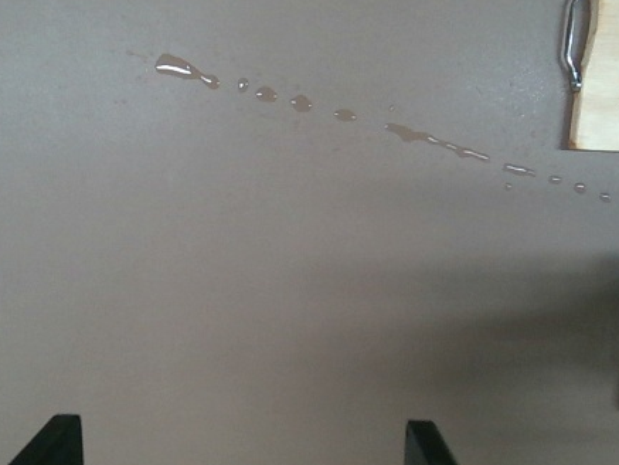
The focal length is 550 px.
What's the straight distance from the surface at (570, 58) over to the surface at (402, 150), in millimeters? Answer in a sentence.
The surface at (402, 150) lies at a distance from the surface at (570, 58) of about 191 millimeters.
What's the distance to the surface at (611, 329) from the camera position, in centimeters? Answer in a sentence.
The depth of the surface at (611, 329) is 63.8 centimeters.
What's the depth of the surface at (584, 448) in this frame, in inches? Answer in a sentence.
The distance between the lens and the surface at (584, 448) is 25.9 inches.
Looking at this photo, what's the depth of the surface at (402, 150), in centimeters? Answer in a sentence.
Relative to the camera, the surface at (402, 150) sits at a depth of 58.4 centimeters.
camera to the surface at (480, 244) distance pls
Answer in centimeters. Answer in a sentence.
The surface at (480, 244) sits 60.9 centimeters from the camera.
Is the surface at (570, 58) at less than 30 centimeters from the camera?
Nope
